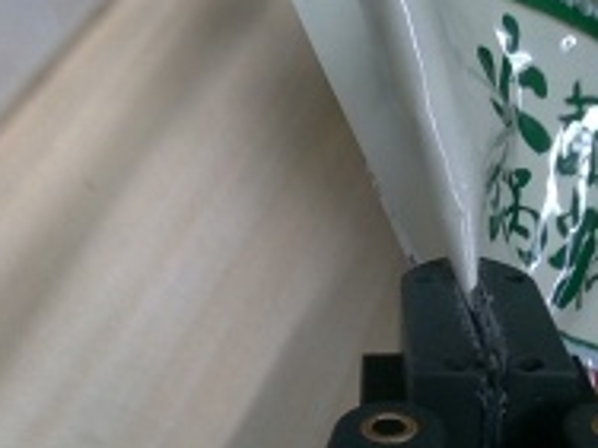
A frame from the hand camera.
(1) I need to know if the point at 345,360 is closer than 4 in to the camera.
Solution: no
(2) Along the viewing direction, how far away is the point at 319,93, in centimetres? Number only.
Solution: 16.8
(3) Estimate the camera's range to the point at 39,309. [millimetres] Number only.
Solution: 134
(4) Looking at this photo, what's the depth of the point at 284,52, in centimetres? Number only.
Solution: 17.4
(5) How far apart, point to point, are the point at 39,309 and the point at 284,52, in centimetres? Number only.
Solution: 8.3
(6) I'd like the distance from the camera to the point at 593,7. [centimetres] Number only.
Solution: 14.2
